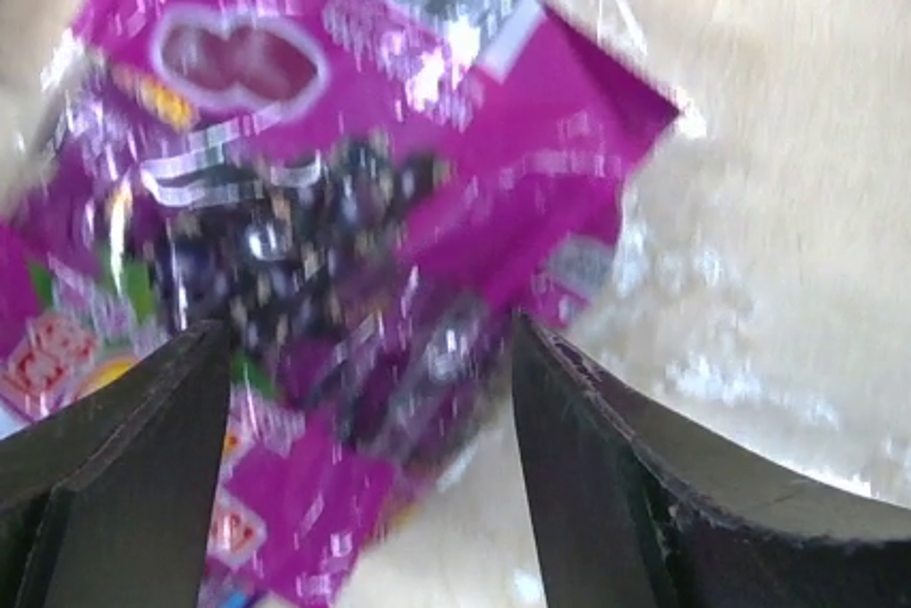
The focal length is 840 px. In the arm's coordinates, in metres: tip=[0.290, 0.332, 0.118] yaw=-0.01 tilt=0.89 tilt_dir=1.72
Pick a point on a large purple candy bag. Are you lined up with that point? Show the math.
Large purple candy bag: at (331, 139)
Where the gripper would land, going straight down: (404, 319)
Offset right in the image ≈ -0.017 m
Offset up in the image ≈ 0.041 m
Image right, in the arm's axes = (cos(yaw), sin(yaw)) = (cos(-0.01), sin(-0.01)) = (1.000, -0.010)
Image up, in the arm's axes = (-sin(yaw), cos(yaw)) = (0.010, 1.000)
Move = offset right * image right + offset up * image up = -0.017 * (1.000, -0.010) + 0.041 * (0.010, 1.000) = (-0.017, 0.041) m
New position = tip + move = (0.290, 0.332) + (-0.017, 0.041) = (0.273, 0.373) m
Length of the move = sqrt((-0.017)^2 + 0.041^2) = 0.044 m
Lined up (within 0.02 m)? 0.044 >= 0.02, so no
